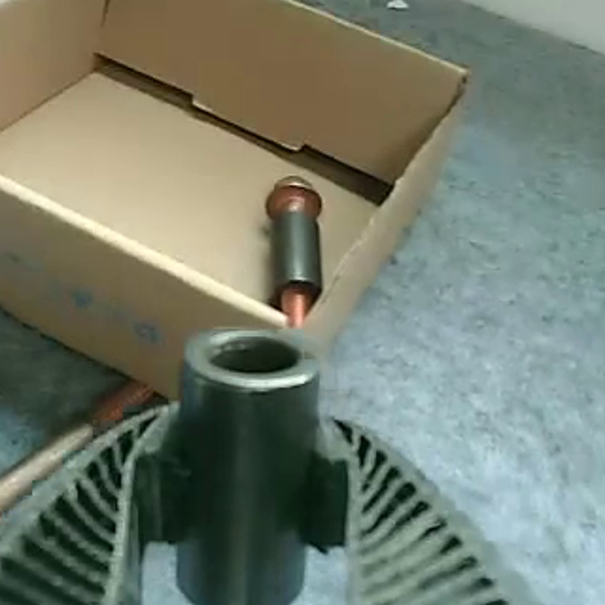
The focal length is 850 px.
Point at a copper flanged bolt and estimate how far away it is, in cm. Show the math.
Position in the image: (293, 203)
Edges: (273, 251), (320, 251)
Size in pixels = 320 - 273 = 47 px
Actual size ≈ 1.6 cm
Distance = focal length · actual size / size in pixels = 850 · 1.6 / 47 = 28.9 cm
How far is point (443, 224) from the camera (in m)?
0.332
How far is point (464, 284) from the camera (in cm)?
31.0
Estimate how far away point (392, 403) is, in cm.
26.8
